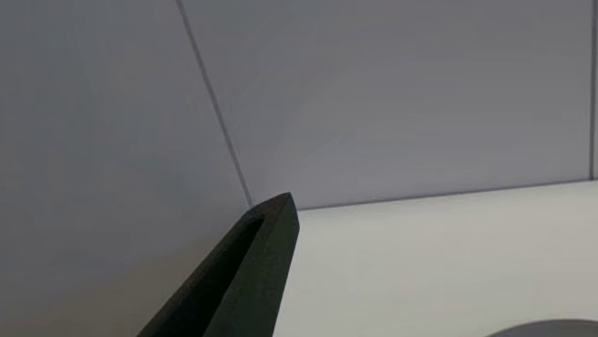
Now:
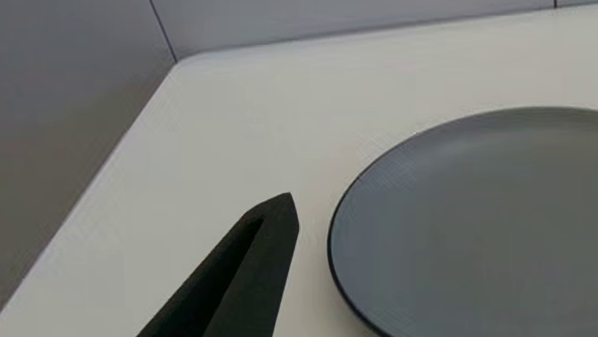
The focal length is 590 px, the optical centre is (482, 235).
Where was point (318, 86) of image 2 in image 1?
[384, 260]
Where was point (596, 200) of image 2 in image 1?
out of view
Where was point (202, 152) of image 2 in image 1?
[288, 332]
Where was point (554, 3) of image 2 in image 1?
[590, 175]
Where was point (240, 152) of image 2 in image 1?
[320, 333]
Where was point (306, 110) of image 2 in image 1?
[375, 289]
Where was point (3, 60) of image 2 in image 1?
[116, 213]
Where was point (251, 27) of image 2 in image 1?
[325, 190]
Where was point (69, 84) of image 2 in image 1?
[167, 231]
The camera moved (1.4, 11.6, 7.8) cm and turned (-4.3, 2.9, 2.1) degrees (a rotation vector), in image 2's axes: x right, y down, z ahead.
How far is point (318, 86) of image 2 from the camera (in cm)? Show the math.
Same point in image 1: (384, 260)
Lens distortion: small
Without the rotation = (384, 260) rotated by (4.3, -2.9, -2.1) degrees = (353, 220)
Parallax in y = 220 - 86 = 134 px
Pixels from centre = 220 - 235 = -15 px
Depth = (focal length * move down - pixels from centre * move ahead) / parallax = (590 * 11.6 - (-15) * 7.8) / 134 = (6844 - (-117)) / 134 = 6961 / 134 = 51.9 cm
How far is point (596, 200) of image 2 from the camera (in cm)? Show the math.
Same point in image 1: out of view, so can't triangulate
Depth ≈ 34.9 cm
